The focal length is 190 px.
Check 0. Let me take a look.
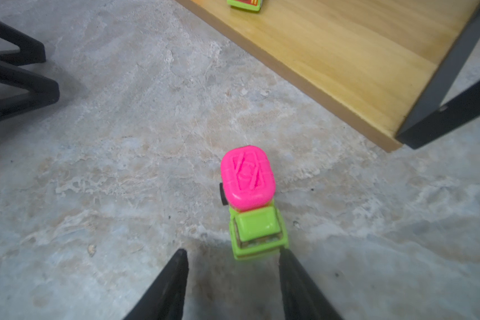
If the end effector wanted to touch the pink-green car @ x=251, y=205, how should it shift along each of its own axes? 0.010m right; 0.028m up; 0.004m forward
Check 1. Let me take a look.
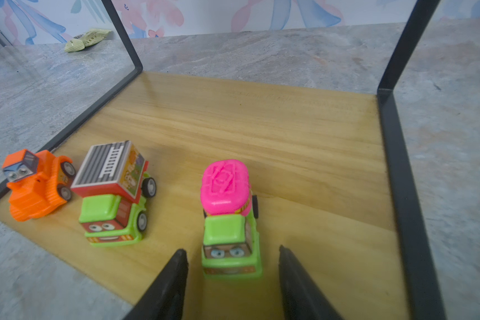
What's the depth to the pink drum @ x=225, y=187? 0.093m
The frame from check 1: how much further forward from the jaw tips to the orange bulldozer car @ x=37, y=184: 0.044m
